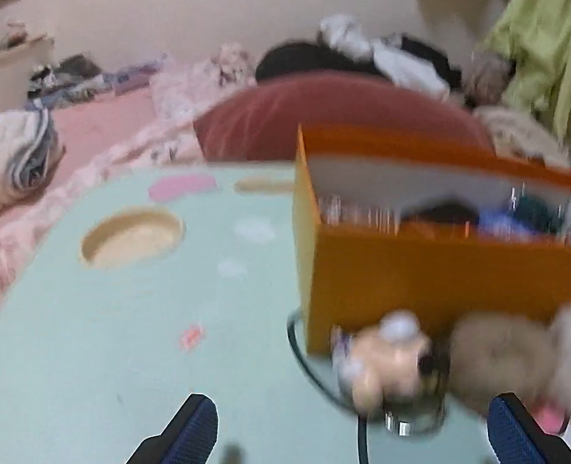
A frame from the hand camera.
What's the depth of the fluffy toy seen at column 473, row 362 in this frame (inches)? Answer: Estimated at 5 in.
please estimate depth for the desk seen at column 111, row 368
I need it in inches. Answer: Its depth is about 6 in.
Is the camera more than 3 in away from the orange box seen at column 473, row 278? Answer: yes
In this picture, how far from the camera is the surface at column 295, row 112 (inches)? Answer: It's roughly 14 in from the lens.
